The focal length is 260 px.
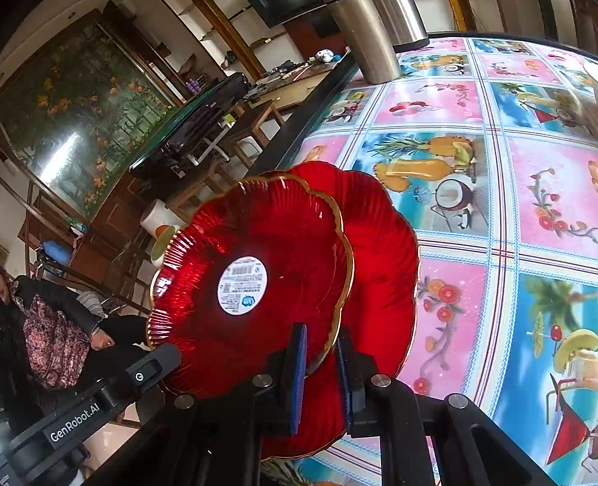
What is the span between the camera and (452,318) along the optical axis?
12.0cm

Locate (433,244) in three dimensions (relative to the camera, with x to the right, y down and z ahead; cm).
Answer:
(8.8, 0.0, 15.2)

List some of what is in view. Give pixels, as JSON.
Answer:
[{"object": "seated person", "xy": [48, 332]}, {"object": "patterned tablecloth", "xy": [561, 210]}]

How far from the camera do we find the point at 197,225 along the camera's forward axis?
0.199 metres

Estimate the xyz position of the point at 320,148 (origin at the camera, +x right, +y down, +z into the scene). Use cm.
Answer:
(2.3, -11.0, 28.1)

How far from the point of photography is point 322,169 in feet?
0.569

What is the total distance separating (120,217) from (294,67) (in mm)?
2345

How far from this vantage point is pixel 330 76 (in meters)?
0.446

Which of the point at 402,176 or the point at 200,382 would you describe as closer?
the point at 200,382

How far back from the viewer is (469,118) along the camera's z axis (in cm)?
19.9

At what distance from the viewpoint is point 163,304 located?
0.575 ft

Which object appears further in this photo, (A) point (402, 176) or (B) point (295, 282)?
(A) point (402, 176)

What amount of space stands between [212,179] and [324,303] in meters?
1.307

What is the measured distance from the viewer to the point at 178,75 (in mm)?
2527

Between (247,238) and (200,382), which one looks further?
(247,238)

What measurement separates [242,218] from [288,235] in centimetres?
4.7

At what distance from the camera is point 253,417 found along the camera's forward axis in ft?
0.197

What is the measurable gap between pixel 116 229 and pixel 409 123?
2.756m
